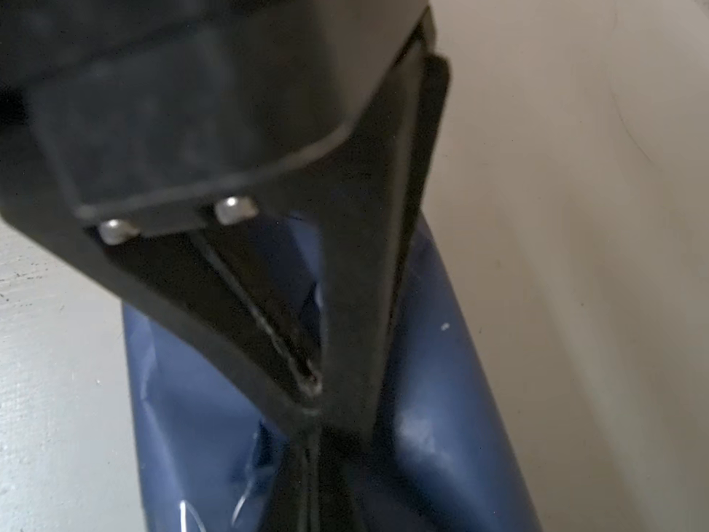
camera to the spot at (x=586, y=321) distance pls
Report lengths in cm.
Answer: ~28.5 cm
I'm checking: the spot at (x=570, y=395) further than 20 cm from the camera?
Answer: Yes
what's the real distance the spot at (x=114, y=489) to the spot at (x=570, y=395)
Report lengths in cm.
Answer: ~21.9 cm
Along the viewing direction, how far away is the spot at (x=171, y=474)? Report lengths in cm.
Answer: ~10.5 cm
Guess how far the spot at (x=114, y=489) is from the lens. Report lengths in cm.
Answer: ~21.5 cm
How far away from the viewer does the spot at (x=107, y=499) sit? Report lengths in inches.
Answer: ~8.4 in
